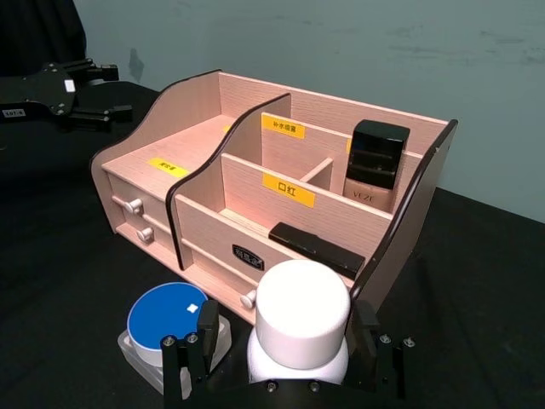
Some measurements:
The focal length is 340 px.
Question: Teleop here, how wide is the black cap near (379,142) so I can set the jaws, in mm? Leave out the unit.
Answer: 36

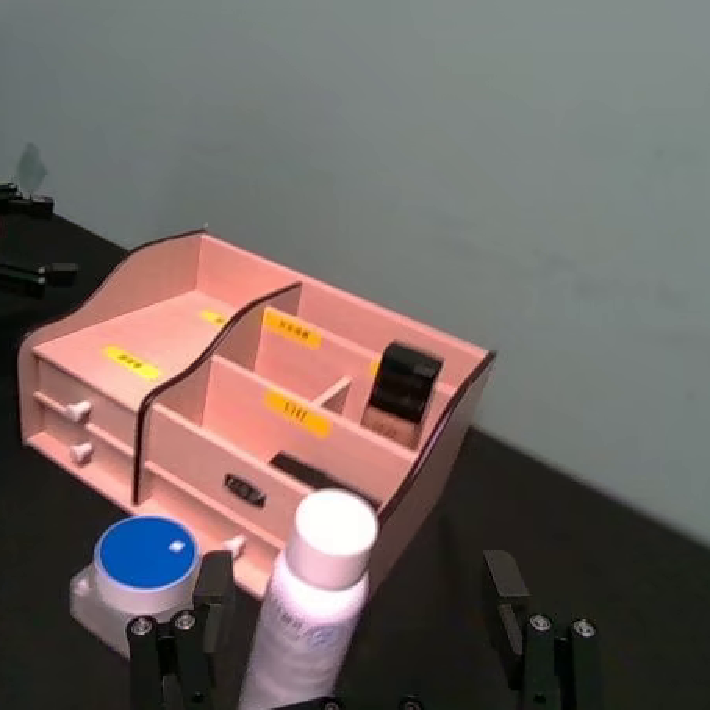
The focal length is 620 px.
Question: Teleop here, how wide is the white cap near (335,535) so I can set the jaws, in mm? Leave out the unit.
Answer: 32

